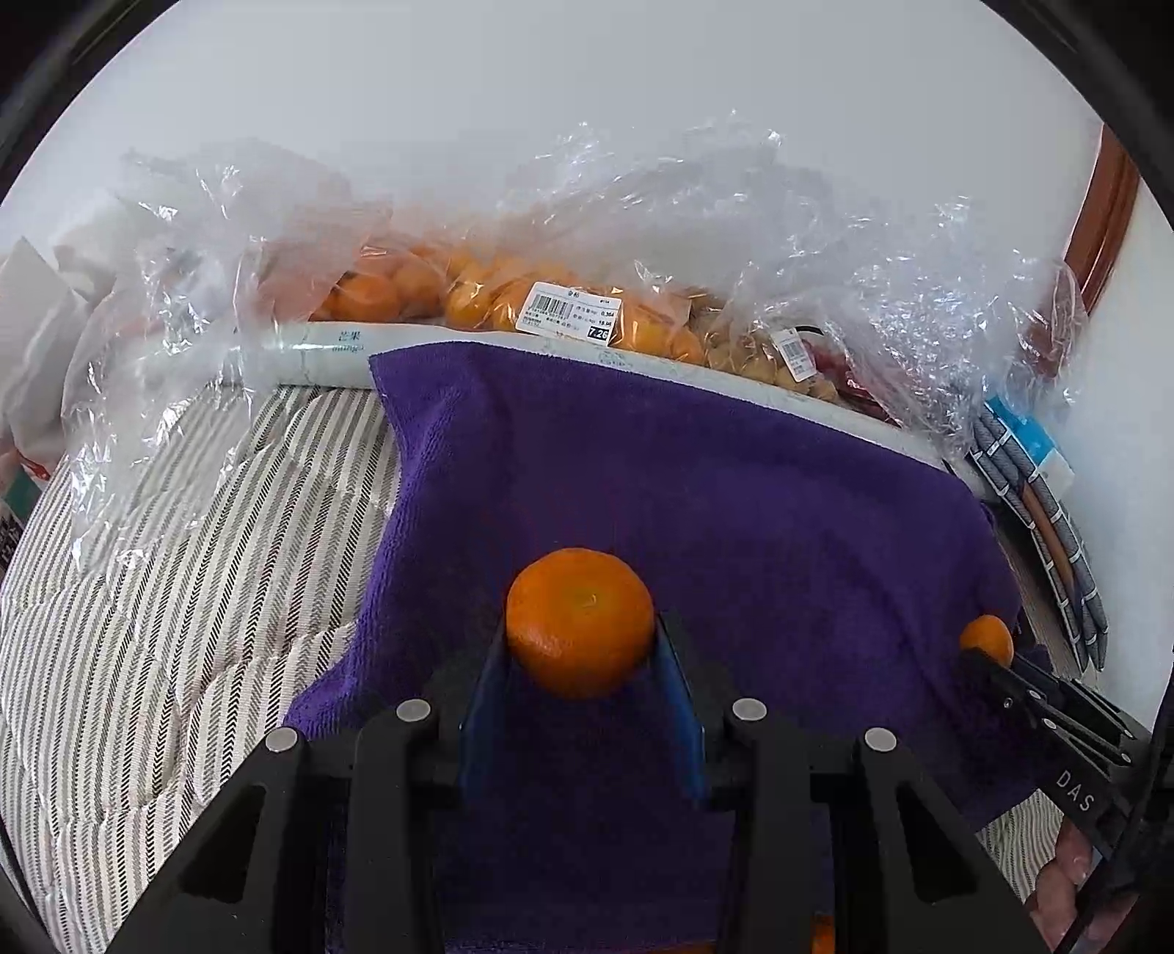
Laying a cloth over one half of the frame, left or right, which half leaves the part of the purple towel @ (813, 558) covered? Right.
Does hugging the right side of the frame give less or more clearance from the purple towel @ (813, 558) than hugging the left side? Less.
